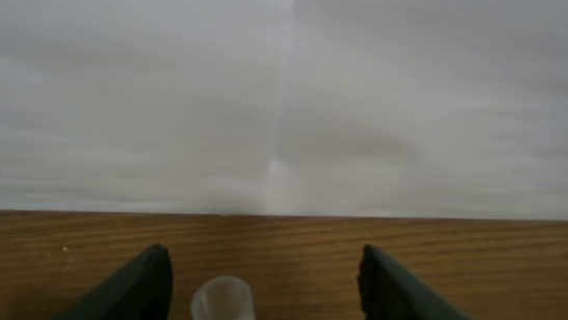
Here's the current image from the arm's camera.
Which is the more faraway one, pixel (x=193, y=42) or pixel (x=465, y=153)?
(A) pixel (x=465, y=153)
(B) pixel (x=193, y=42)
(A)
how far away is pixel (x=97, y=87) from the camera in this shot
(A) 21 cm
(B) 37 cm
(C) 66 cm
(A)
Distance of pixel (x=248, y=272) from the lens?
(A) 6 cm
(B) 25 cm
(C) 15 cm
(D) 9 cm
(B)
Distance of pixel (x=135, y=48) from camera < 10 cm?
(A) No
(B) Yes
(A)
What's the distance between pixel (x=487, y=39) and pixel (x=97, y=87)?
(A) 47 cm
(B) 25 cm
(B)
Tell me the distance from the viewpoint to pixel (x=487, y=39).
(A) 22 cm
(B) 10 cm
(A)
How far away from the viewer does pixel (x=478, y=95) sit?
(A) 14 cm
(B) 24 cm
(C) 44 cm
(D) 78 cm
(B)
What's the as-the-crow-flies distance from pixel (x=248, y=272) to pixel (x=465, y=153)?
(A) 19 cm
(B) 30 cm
(A)
